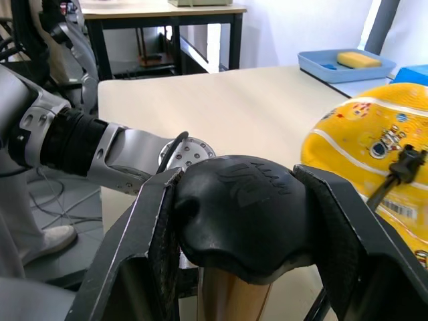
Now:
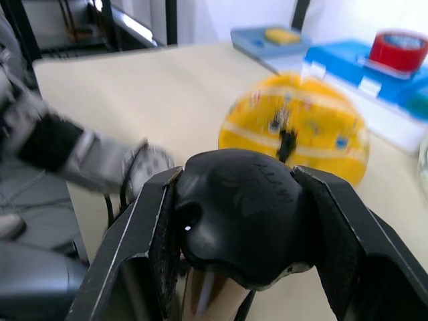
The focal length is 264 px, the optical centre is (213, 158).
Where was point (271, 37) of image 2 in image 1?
[344, 60]
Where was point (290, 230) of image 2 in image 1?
on the gripper
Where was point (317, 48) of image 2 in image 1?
[412, 70]
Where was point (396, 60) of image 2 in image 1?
out of view
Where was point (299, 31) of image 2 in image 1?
[377, 55]
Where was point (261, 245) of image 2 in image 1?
on the gripper
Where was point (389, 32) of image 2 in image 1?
out of view
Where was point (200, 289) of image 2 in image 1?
on the gripper
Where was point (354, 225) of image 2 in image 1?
on the gripper
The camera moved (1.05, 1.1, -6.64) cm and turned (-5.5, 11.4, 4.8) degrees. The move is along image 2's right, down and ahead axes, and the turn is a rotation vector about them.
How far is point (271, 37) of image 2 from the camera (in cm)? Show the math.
In image 1: (344, 60)
Lens distortion: small
With the camera's turn undone = (344, 60) rotated by (5.5, -11.4, -4.8) degrees = (278, 30)
Disparity in x = 278 - 271 = 7 px, too small to triangulate
Depth by eye ≈ 80.9 cm
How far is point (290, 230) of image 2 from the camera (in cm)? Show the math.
In image 1: it moves with the camera, so can't triangulate
Depth by eye ≈ 7.0 cm
